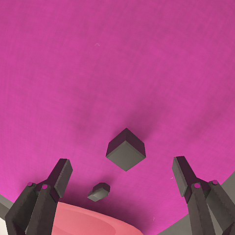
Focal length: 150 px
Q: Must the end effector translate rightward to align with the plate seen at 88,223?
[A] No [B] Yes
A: A
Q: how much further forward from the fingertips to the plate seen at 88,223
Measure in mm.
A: 13mm.
